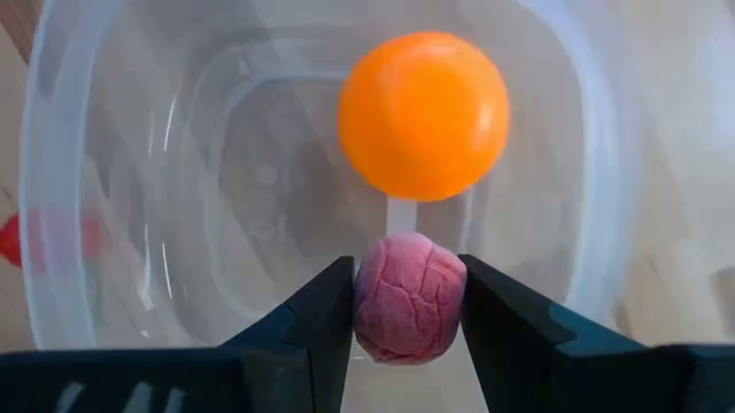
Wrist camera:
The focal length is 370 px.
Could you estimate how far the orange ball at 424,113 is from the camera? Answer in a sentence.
It's about 10.2cm away.

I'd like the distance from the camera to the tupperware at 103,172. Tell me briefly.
Roughly 14.6cm.

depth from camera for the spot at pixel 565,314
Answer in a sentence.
Its depth is about 6.9cm.

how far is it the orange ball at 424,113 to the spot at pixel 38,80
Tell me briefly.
About 14.9cm.

